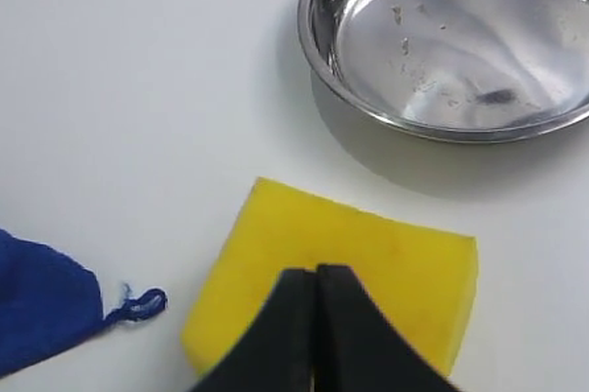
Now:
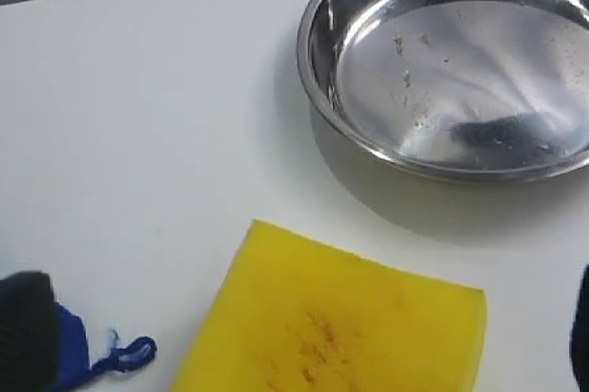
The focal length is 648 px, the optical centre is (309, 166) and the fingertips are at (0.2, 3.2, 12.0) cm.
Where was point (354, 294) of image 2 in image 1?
[354, 243]
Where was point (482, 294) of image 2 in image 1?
[473, 241]
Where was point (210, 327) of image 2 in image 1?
[218, 274]
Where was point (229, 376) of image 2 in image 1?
[236, 317]
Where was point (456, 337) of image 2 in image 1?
[448, 279]
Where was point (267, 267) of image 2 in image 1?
[271, 221]
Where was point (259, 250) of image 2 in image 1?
[263, 205]
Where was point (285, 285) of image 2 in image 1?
[289, 236]
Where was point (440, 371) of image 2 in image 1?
[432, 312]
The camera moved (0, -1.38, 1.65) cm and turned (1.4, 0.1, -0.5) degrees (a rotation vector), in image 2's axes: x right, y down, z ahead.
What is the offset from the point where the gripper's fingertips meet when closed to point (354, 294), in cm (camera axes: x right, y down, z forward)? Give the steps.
Same point in image 1: (354, 243)
Lens distortion: small
Without the rotation = (354, 243) rotated by (-1.4, -0.1, 0.5) degrees = (352, 259)
Parallax in y = 259 − 294 = -35 px
Pixels from centre = 259 − 166 = 93 px
Depth = (focal length × move down − pixels from centre × move ahead) / parallax = (648 × (-1.38) − 93 × 1.65) / (-35) = (-894.24 − 153.45) / (-35) = -1047.69 / (-35) = 29.9 cm
Right of the camera = (x − centre x) × depth / focal length = (354 − 309) × 29.9 / 648 = 2.1 cm
Down from the camera = (y − centre y) × depth / focal length = (294 − 166) × 29.9 / 648 = 5.9 cm
Offset = (right, down, depth) − fingertips = (2.1, 5.9, 29.9) − (0.2, 3.2, 12.0) = (1.9, 2.7, 17.9) cm
Between the fingers? no
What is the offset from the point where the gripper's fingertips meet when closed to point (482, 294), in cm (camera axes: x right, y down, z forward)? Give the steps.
Same point in image 1: (473, 241)
Lens distortion: small
Without the rotation = (473, 241) rotated by (-1.4, -0.1, 0.5) degrees = (472, 258)
Parallax in y = 258 − 294 = -36 px
Pixels from centre = 258 − 166 = 92 px
Depth = (focal length × move down − pixels from centre × move ahead) / parallax = (648 × (-1.38) − 92 × 1.65) / (-36) = (-894.24 − 151.8) / (-36) = -1046.04 / (-36) = 29.1 cm
Right of the camera = (x − centre x) × depth / focal length = (482 − 309) × 29.1 / 648 = 7.8 cm
Down from the camera = (y − centre y) × depth / focal length = (294 − 166) × 29.1 / 648 = 5.7 cm
Offset = (right, down, depth) − fingertips = (7.8, 5.7, 29.1) − (0.2, 3.2, 12.0) = (7.6, 2.5, 17.1) cm
Between the fingers? no
